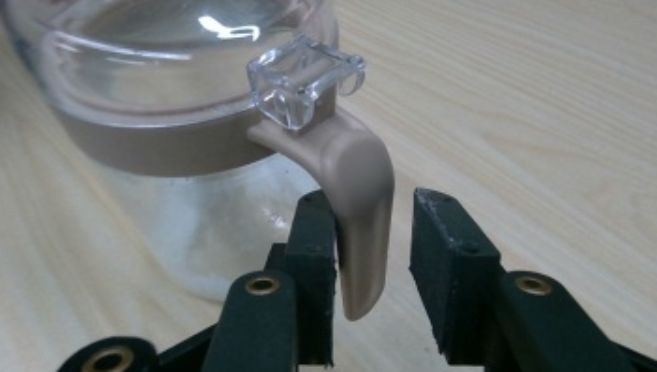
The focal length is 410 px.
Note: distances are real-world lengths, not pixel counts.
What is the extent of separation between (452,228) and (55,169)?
204mm

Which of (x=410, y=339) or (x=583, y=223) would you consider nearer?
(x=410, y=339)

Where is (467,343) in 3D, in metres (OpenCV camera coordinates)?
(0.027, 0.031, 0.078)

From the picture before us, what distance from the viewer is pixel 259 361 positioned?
0.05 m

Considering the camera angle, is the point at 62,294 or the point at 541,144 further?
the point at 541,144

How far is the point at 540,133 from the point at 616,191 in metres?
0.05

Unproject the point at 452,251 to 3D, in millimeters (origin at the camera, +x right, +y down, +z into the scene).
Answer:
(23, 12, 75)

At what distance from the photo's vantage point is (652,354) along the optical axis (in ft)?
0.47

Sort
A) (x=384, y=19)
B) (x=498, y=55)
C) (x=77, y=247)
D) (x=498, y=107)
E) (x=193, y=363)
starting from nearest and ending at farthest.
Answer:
1. (x=193, y=363)
2. (x=77, y=247)
3. (x=498, y=107)
4. (x=498, y=55)
5. (x=384, y=19)

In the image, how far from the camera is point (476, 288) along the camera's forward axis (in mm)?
75

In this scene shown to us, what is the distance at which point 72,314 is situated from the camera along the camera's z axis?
0.513 feet

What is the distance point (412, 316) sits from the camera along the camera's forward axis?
0.15m

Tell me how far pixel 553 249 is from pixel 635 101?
131 mm

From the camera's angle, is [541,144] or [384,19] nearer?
[541,144]

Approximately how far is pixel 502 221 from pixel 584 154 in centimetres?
6.9

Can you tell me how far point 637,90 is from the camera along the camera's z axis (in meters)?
0.24

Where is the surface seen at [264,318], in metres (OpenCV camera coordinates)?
(-0.009, 0.020, 0.060)

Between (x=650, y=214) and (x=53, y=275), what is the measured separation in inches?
10.37

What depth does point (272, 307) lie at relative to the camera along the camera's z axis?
63mm

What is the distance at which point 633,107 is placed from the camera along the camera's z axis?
0.759ft

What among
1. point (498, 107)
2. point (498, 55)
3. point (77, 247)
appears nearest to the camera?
point (77, 247)

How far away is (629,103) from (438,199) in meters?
0.21

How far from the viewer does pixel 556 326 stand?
2.31 inches
